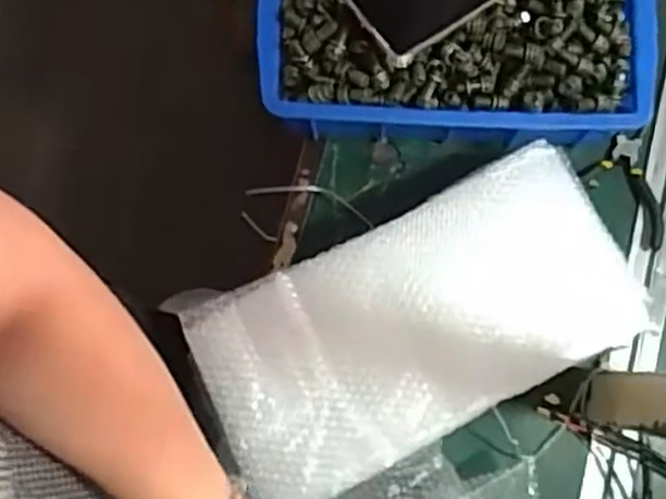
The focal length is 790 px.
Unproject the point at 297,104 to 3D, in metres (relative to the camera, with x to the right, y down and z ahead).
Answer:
(-0.026, -0.107, 0.582)

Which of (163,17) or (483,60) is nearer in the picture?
(483,60)

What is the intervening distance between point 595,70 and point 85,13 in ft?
4.824

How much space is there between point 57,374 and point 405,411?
0.772ft

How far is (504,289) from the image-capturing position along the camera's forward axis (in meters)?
0.550

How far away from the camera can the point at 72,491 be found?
1.565ft

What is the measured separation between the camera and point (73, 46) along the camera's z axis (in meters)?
1.811

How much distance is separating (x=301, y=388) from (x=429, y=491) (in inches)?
5.21

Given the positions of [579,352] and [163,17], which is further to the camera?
[163,17]

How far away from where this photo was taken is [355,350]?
21.73 inches

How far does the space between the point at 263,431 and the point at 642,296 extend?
0.941 feet

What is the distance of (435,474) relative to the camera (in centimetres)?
60.4

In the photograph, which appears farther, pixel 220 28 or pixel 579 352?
pixel 220 28

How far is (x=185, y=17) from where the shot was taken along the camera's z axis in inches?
69.77

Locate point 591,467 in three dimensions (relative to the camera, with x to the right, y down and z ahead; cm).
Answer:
(20.3, 17.1, 60.7)

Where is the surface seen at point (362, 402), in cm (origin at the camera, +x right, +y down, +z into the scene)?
(2.1, 10.6, 54.5)

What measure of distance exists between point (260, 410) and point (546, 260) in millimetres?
227

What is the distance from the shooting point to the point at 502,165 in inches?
23.08

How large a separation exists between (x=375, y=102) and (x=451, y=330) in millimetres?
177

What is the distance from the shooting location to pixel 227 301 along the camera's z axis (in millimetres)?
562

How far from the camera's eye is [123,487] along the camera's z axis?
1.477 ft
